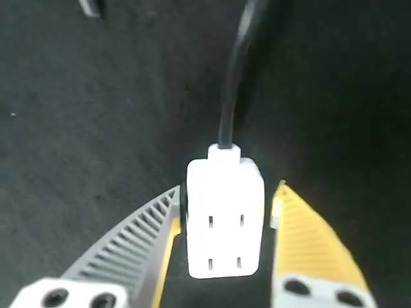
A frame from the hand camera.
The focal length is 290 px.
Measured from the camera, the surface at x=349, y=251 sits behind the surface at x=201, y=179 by 1.5 in.
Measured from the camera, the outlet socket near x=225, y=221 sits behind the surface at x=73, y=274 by 1.4 in.
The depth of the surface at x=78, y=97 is 4.6 in.
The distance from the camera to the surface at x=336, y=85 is 4.4 in.
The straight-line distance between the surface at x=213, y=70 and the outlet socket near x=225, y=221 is 2.3 in.
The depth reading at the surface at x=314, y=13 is 3.9 in.
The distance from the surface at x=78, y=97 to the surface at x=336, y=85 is 3.9 in.
